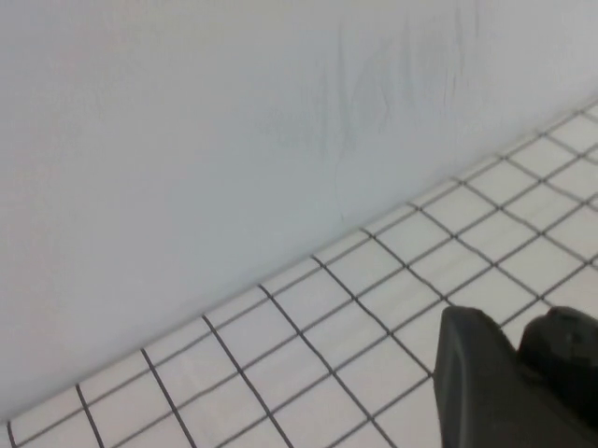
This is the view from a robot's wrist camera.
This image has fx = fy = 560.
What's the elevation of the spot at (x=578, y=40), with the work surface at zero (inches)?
approx. 2.7 in
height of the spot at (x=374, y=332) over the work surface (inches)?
approx. 0.0 in
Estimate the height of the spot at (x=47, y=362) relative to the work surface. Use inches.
approx. 1.2 in
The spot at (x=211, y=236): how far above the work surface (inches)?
approx. 2.4 in
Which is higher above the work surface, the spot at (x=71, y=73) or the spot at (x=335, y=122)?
the spot at (x=71, y=73)
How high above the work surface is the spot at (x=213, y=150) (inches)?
approx. 5.0 in
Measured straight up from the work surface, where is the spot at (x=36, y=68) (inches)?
approx. 8.4 in
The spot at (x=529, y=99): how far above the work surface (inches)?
approx. 1.3 in
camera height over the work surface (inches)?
approx. 12.6 in
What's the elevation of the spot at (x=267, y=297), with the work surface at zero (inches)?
approx. 0.0 in
